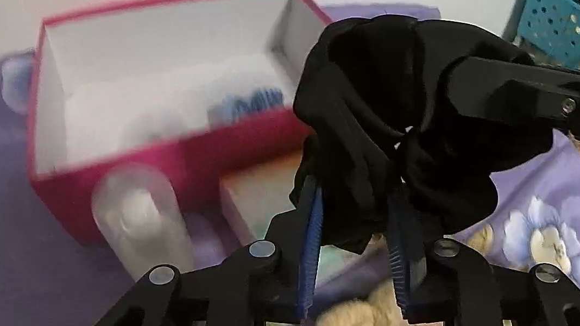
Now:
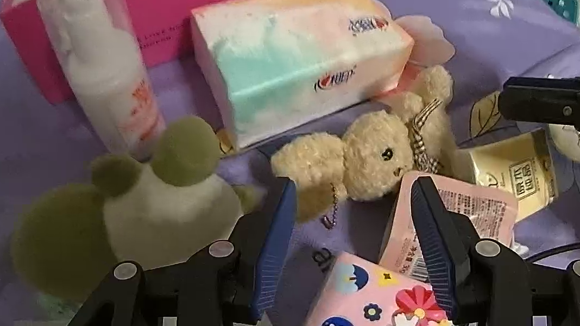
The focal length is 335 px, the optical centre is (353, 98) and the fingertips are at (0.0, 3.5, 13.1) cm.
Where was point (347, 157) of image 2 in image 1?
[376, 319]
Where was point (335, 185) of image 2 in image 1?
out of view
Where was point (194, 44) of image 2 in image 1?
[221, 201]
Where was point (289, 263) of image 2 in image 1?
out of view
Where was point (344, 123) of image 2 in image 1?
[367, 280]
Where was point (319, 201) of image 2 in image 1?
out of view
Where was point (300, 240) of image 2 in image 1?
out of view
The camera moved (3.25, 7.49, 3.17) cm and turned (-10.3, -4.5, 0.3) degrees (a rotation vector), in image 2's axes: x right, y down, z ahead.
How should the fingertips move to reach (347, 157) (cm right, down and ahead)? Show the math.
In image 1: (376, 319)
Lens distortion: too large to triangulate
Depth by eye: about 16.4 cm
Right of the camera = (x - centre x) * depth / focal length = (347 - 353) * 16.4 / 335 = -0.3 cm
Down from the camera = (y - centre y) * depth / focal length = (157 - 98) * 16.4 / 335 = 2.9 cm
From the fingertips = (right, down, depth) - fingertips = (-0.3, 2.9, 16.4) - (0.0, 3.5, 13.1) = (-0.3, -0.6, 3.3) cm
Between the fingers? no
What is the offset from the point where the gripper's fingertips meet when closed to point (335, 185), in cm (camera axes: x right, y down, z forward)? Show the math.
In image 1: out of view, so can't triangulate
Depth by eye: about 16.2 cm
Right of the camera = (x - centre x) * depth / focal length = (335 - 353) * 16.2 / 335 = -0.9 cm
Down from the camera = (y - centre y) * depth / focal length = (185 - 98) * 16.2 / 335 = 4.2 cm
From the fingertips = (right, down, depth) - fingertips = (-0.9, 4.2, 16.2) - (0.0, 3.5, 13.1) = (-0.9, 0.7, 3.1) cm
Between the fingers? no
